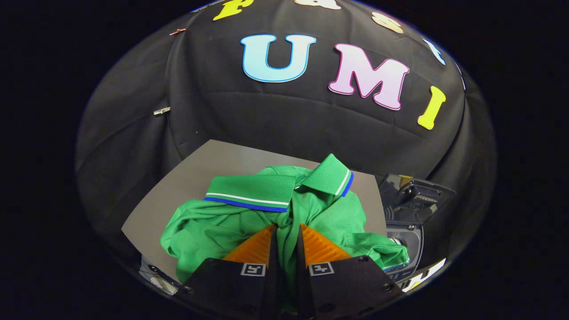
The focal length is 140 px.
Which of the green shirt at pixel (222, 222) and the surface at (396, 134) is the camera farther from? Use a full sentence. Looking at the green shirt at pixel (222, 222) and the surface at (396, 134), the one further back is the surface at (396, 134).
Give me the range from the camera to the surface at (246, 74). Use a full sentence. The distance between the camera and the surface at (246, 74) comes out to 534 mm.
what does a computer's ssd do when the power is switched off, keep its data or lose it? it keeps its data
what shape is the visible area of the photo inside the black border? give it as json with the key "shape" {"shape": "oval"}
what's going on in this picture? a gripper with orange fingers is at a crumpled green garment on a grey surface, with colourful letters on a black cloth behind it.
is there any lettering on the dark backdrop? yes, there is
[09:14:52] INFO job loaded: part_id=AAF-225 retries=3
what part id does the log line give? the part id in the log line is AAF-225.
